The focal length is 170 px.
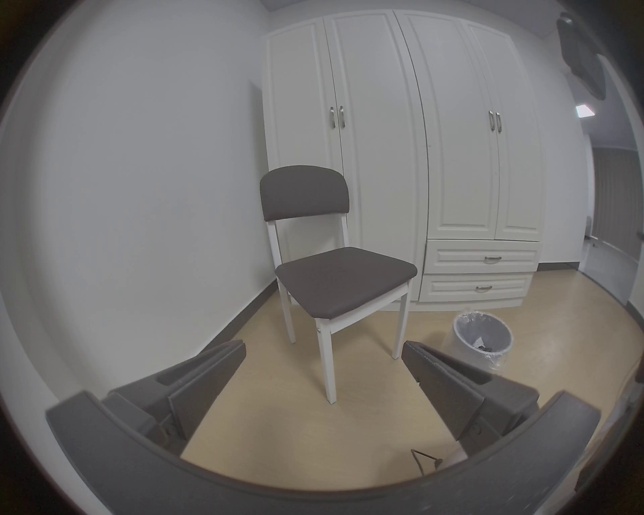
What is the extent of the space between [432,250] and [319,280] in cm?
63.2

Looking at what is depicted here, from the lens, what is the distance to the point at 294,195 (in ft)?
2.079

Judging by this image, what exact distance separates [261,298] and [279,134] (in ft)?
3.310

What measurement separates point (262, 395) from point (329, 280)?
53.1 centimetres

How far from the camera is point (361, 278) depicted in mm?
484

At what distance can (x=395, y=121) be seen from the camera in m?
0.622

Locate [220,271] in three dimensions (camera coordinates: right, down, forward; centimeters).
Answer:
(-51.8, 6.6, 81.4)

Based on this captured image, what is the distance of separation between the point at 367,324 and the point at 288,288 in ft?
1.968

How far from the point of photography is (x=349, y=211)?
778 mm

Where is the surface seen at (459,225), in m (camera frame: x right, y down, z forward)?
(0.675, -0.162, 0.707)

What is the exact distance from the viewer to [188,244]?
63.2cm

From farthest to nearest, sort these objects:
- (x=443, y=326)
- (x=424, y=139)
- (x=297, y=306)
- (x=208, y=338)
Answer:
(x=297, y=306) → (x=443, y=326) → (x=208, y=338) → (x=424, y=139)

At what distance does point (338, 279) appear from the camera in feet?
1.614

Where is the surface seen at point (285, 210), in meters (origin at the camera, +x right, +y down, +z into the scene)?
(-0.135, -0.180, 0.625)

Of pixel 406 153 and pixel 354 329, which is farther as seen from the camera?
pixel 354 329

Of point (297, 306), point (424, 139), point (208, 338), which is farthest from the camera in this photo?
point (297, 306)

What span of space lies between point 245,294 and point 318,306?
781 mm

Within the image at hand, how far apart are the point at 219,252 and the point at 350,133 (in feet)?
2.821

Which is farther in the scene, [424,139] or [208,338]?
[208,338]

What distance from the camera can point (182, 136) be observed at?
1.710 ft

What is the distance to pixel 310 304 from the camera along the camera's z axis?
38.6cm

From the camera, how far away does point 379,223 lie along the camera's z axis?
814 mm

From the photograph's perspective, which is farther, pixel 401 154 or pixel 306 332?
pixel 306 332
